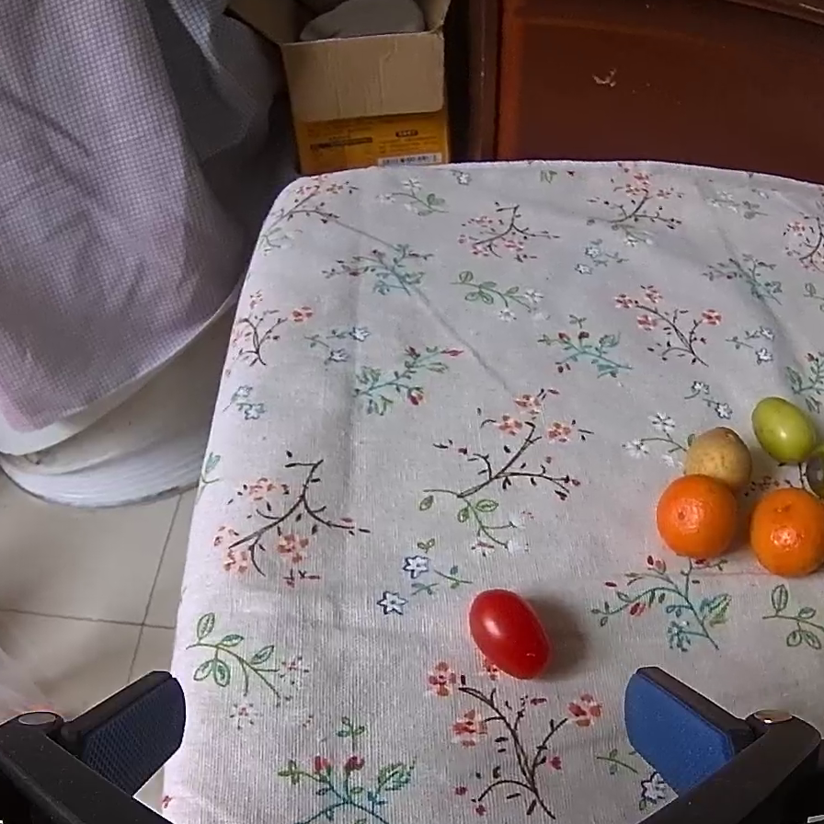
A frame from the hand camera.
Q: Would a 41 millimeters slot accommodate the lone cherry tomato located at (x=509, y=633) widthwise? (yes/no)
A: Yes
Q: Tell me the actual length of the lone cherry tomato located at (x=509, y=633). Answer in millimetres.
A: About 31 millimeters
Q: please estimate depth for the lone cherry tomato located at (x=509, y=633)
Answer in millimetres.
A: About 202 millimeters
